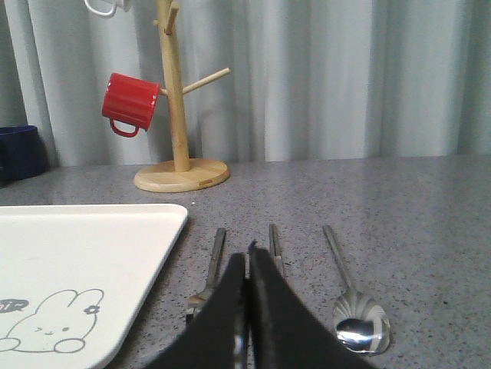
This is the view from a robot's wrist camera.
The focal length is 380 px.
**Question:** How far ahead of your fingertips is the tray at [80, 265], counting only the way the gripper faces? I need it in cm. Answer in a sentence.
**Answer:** The forward distance from the fingertips along the approach axis to the tray is 20 cm.

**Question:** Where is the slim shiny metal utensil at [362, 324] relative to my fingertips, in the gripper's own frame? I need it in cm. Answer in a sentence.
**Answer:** Move the gripper 8 cm right, 11 cm down and 10 cm forward.

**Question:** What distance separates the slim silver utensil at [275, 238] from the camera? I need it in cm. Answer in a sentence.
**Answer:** The camera sees the slim silver utensil at [275, 238] at a depth of 39 cm.

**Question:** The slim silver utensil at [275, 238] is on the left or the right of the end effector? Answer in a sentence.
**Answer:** Relative to the end effector, the slim silver utensil at [275, 238] falls on the right.

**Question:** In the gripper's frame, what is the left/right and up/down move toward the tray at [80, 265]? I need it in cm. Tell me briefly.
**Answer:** Go 16 cm left and 13 cm down.

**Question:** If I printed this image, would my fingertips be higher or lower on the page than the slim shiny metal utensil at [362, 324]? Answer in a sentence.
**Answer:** In the image, the fingertips appear higher than the slim shiny metal utensil at [362, 324].

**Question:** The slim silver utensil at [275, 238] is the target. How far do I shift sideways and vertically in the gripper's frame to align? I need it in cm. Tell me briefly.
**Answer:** Shift 3 cm right and 13 cm down.

